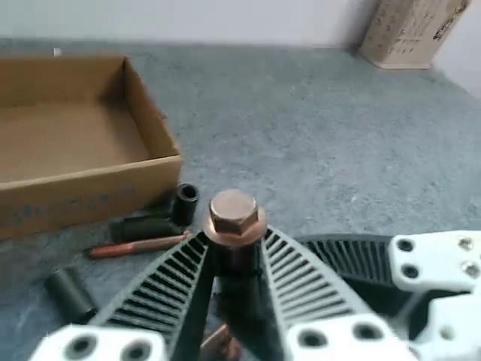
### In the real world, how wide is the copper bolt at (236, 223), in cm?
1.9

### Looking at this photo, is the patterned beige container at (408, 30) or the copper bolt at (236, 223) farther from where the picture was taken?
patterned beige container

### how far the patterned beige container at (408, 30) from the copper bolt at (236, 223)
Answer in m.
0.616

